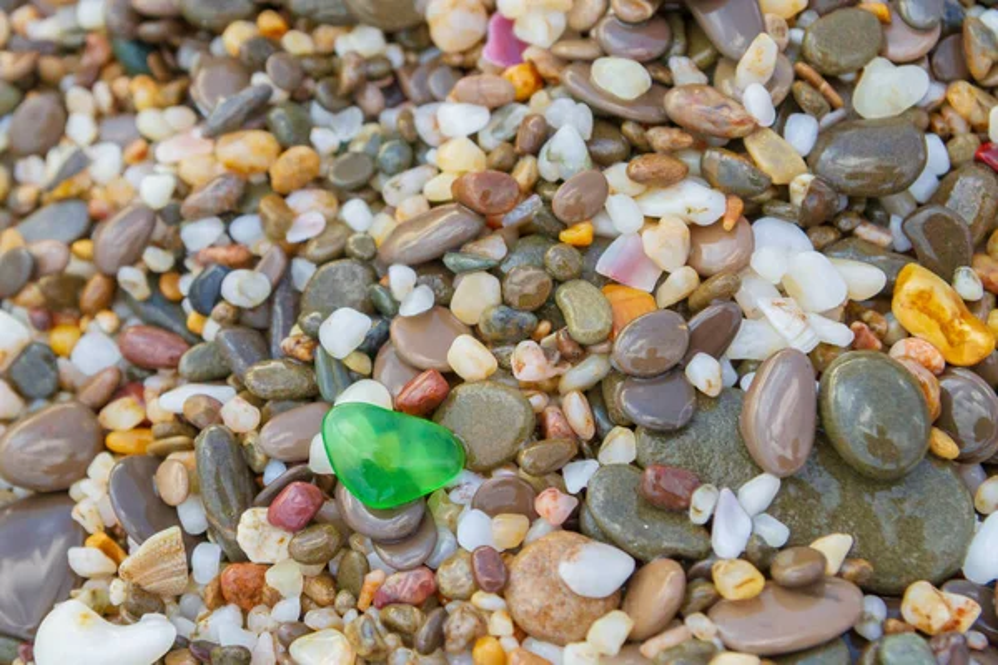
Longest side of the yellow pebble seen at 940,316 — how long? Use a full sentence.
Along its longest axis, the yellow pebble seen at 940,316 measures 2.0 cm.
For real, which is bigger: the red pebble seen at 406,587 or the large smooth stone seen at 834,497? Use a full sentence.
In actual size, the bigger of the large smooth stone seen at 834,497 and the red pebble seen at 406,587 is the large smooth stone.
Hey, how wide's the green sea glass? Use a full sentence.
The width across the green sea glass works out to 1.6 cm.
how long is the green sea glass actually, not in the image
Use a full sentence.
The longest measurement of the green sea glass is around 2.4 cm.
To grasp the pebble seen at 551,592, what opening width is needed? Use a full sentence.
For the pebble seen at 551,592, the width is 1.8 cm.
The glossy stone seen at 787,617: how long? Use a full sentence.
The span of the glossy stone seen at 787,617 along its longest direction is 2.3 cm.
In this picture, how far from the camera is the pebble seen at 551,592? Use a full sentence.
The z-distance from the camera to the pebble seen at 551,592 is 24.8 cm.
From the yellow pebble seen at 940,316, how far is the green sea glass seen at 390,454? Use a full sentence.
Between the yellow pebble seen at 940,316 and the green sea glass seen at 390,454, the distance is 9.9 cm.
